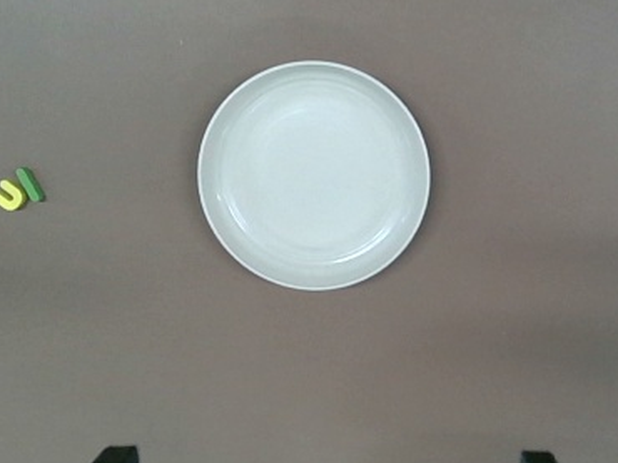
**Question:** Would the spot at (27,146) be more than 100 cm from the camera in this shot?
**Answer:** No

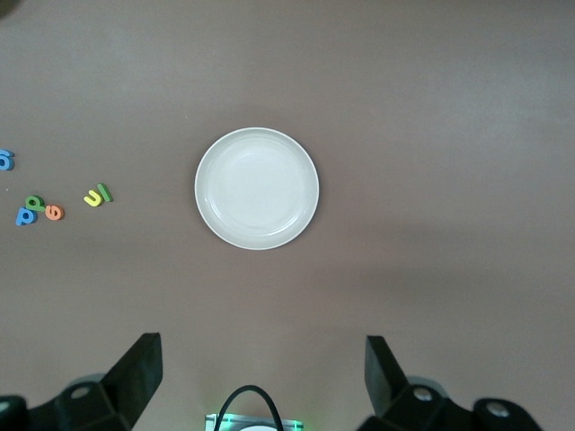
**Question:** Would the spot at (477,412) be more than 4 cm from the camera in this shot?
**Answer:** Yes

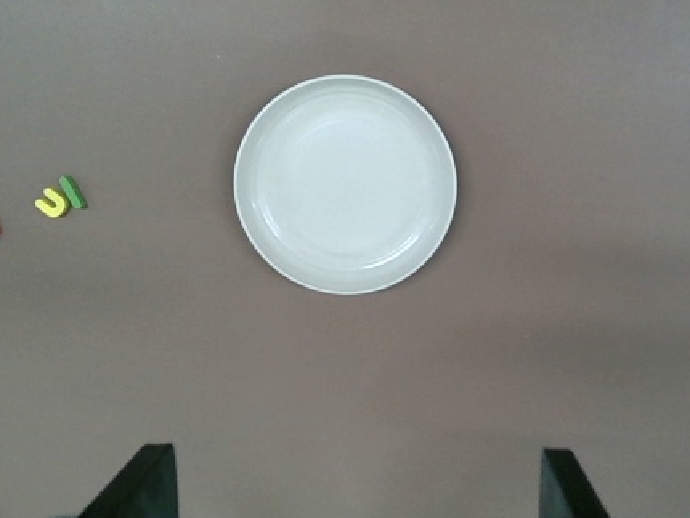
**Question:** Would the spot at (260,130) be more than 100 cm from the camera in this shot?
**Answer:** No

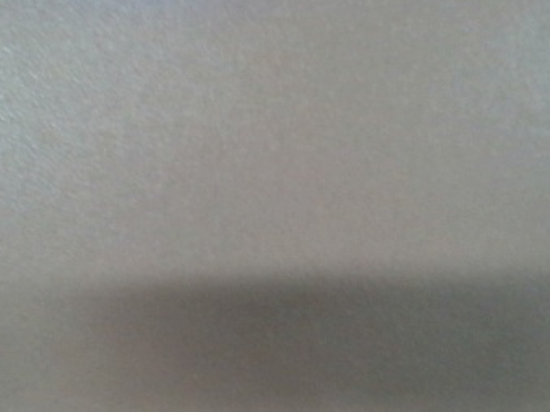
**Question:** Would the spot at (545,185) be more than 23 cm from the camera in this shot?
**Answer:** No

